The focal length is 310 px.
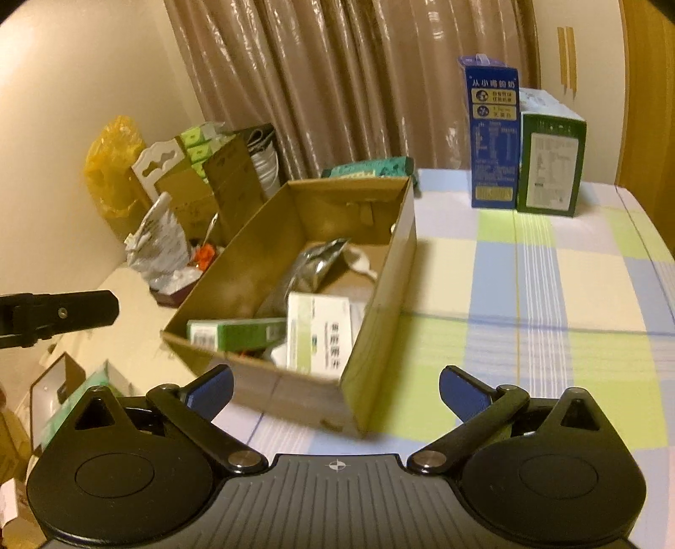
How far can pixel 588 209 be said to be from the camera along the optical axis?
482 millimetres

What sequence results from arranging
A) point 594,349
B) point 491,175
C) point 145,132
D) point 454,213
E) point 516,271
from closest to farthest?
point 594,349 < point 516,271 < point 491,175 < point 454,213 < point 145,132

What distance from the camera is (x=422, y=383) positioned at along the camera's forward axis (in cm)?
34.2

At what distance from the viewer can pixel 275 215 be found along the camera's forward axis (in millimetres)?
483

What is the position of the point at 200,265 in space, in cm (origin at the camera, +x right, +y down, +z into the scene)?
(-48.9, -9.6, 105.8)

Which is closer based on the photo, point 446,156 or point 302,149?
point 446,156

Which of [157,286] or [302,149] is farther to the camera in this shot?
[302,149]

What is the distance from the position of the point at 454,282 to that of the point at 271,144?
52.42 inches

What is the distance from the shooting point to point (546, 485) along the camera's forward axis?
0.041m

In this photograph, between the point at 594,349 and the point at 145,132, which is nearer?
the point at 594,349

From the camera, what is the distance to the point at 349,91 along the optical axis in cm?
130.3

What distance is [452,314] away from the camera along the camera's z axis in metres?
0.402

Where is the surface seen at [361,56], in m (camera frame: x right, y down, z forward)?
(0.110, -1.051, 1.118)

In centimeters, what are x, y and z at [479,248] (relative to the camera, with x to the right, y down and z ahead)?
(23.3, -7.1, 47.7)

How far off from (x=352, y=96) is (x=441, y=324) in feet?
4.447

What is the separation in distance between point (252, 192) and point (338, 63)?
0.754m

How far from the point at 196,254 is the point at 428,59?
130.4 centimetres

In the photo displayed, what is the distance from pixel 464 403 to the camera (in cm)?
10.0

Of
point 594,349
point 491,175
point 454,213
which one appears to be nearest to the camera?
point 594,349

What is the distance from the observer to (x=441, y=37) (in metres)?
0.979

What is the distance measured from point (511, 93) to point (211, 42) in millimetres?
1677

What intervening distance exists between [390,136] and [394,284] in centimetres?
129.7

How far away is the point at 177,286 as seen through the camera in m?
0.976
